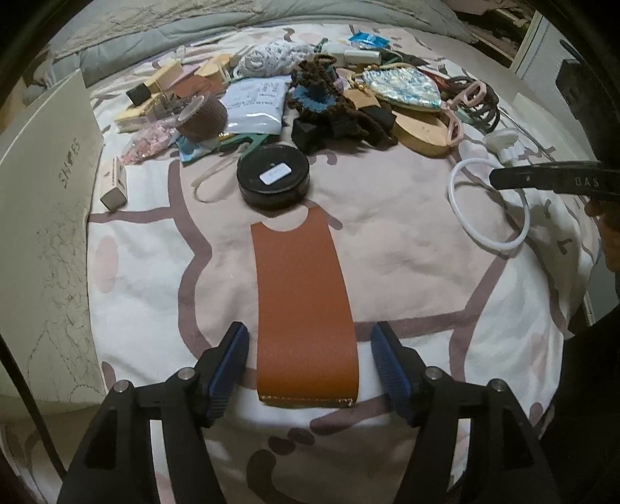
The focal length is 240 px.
Relative to the camera, is the brown leather sleeve at (304, 306) nearer than the round black tin at (273, 179)? Reply YES or NO.
YES

Compute the depth of the spot at pixel (405, 185) in camera coordinates. I need it in cm. Roughly is fine.
16

At what distance from the camera does the spot at pixel (223, 264) appear in cm? Roughly is fine.
13

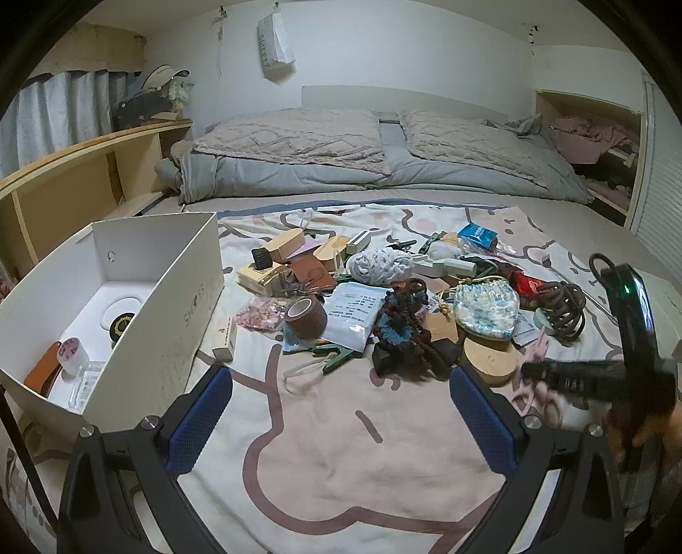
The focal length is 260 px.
Relative to the camera, is the bare pink-and-white cartoon blanket at (341, 460) nearer than the spot at pixel (342, 420)? Reply YES or NO.
YES

Compute the depth of the white cardboard shoebox at (188, 273) in camera coordinates. I need it in cm. Roughly is fine.
23

At what distance from the camera does the spot at pixel (336, 70) appear in cm? Roughly is fine.
88

